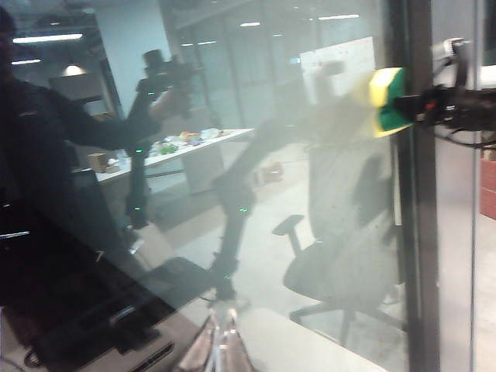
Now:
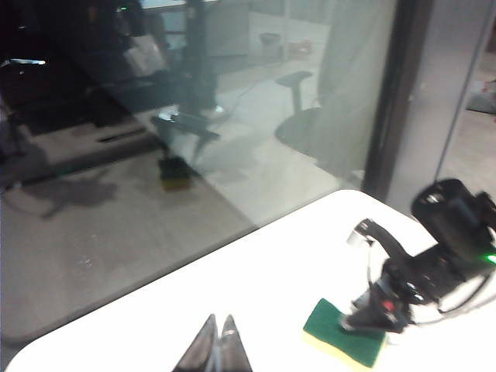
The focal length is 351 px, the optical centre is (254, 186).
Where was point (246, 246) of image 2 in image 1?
out of view
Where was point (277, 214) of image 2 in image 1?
out of view
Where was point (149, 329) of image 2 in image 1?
out of view
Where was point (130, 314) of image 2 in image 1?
out of view
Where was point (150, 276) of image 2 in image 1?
out of view
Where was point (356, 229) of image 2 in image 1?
out of view
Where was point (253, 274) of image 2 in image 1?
out of view
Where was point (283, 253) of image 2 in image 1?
out of view
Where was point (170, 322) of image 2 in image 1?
out of view
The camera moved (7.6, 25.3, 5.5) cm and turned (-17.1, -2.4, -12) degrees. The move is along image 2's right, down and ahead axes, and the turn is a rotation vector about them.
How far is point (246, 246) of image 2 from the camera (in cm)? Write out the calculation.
Match in image 1: out of view, so can't triangulate
Estimated depth: about 66.9 cm
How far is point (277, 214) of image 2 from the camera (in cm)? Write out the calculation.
Match in image 1: out of view, so can't triangulate
Estimated depth: about 80.6 cm
